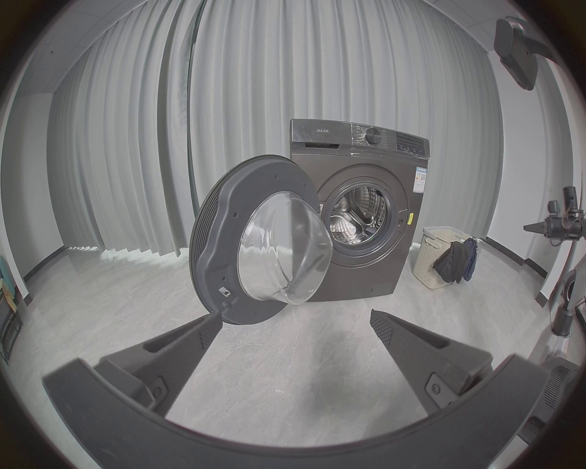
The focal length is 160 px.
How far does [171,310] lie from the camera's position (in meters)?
0.702

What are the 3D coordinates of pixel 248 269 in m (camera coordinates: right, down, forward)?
(-0.089, 0.073, 0.312)

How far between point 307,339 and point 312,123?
849 mm

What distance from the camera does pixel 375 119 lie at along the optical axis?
943mm

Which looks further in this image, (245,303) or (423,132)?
(423,132)

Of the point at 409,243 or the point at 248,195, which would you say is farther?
the point at 409,243

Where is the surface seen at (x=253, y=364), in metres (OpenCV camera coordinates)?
(-0.151, 0.509, 0.504)

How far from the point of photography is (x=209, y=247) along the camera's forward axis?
26.2 centimetres

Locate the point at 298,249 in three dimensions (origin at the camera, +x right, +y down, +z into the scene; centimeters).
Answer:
(1.5, 3.5, 35.1)

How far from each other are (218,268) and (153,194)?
1131 mm

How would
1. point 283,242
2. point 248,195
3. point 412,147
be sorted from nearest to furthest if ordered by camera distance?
point 248,195
point 283,242
point 412,147

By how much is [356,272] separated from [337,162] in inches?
19.76

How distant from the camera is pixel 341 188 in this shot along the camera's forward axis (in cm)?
57.6

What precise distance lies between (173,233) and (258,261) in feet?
3.699

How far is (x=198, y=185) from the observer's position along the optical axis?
101.7 cm

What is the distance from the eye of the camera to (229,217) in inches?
10.62

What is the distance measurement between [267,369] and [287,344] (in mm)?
137

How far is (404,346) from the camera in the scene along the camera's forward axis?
6.1 cm

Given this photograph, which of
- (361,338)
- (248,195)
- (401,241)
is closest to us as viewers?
(248,195)

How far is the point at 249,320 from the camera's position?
36.4 centimetres

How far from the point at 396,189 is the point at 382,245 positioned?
257 mm

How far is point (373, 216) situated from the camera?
30.52 inches

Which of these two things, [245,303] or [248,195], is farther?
[245,303]
